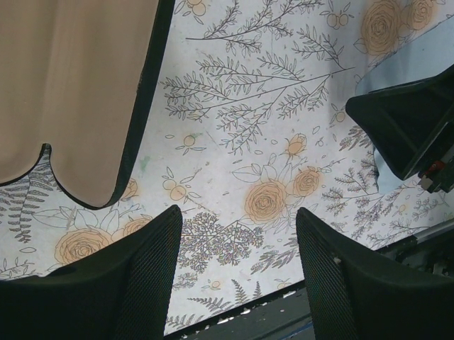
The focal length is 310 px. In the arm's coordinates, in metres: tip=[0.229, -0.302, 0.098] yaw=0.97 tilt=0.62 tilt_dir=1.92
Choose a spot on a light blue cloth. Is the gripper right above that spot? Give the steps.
Light blue cloth: at (431, 53)
Where the gripper would land: (194, 155)
Gap right in the image: about 0.221 m
Gap up in the image: about 0.072 m
Image right, in the arm's axes = (cos(yaw), sin(yaw)) = (cos(0.97), sin(0.97)) = (0.565, 0.825)
Image up, in the arm's axes = (-sin(yaw), cos(yaw)) = (-0.825, 0.565)
Move = gap right * image right + gap up * image up = 0.221 * (0.565, 0.825) + 0.072 * (-0.825, 0.565) = (0.065, 0.223) m
Target = tip + move = (0.229, -0.302) + (0.065, 0.223) = (0.294, -0.079) m
Length of the move = sqrt(0.065^2 + 0.223^2) = 0.232 m
Lined up (within 0.02 m)? 0.232 >= 0.02, so no
